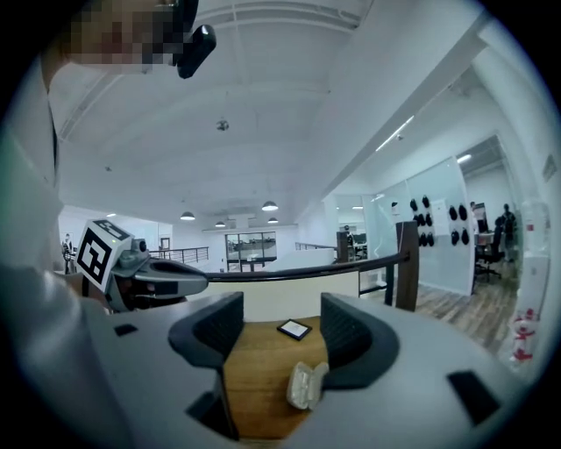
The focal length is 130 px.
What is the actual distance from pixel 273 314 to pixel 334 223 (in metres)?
3.10

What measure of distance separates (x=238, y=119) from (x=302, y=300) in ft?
10.16

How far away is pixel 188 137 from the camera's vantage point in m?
2.27

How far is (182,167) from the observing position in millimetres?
3203

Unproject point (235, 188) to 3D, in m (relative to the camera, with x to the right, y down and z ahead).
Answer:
(-1.787, -1.467, 4.805)

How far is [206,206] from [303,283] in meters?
5.87

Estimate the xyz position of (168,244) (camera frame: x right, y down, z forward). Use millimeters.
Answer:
(-5189, 817, 4953)

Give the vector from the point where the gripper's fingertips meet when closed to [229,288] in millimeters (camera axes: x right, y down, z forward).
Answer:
(-310, 323, 615)

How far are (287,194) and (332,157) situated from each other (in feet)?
11.91

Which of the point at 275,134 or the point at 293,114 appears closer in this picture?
the point at 293,114

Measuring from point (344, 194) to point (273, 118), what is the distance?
8.552 ft

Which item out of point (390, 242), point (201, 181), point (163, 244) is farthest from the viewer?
point (163, 244)

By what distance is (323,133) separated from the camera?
2.15 m

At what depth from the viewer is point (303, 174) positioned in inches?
157.95

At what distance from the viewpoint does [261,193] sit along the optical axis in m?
5.42

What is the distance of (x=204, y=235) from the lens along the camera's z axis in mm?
5574

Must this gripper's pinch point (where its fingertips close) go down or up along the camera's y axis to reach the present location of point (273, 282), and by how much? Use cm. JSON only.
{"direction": "down", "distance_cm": 27.7}

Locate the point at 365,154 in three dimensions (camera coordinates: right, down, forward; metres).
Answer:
(1.031, -0.881, 1.351)

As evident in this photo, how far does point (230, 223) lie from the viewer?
5745 mm

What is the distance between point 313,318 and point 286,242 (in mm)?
5055

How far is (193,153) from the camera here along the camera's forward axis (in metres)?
2.80

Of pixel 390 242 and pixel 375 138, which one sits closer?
pixel 375 138

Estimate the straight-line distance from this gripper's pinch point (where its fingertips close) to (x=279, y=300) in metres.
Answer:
0.73

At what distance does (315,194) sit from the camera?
10.605ft

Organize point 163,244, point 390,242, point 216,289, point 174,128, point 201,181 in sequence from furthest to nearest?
point 163,244
point 201,181
point 390,242
point 174,128
point 216,289

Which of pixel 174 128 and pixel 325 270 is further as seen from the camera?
pixel 174 128

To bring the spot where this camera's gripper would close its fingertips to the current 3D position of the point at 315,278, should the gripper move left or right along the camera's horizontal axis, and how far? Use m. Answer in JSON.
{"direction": "right", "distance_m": 0.205}
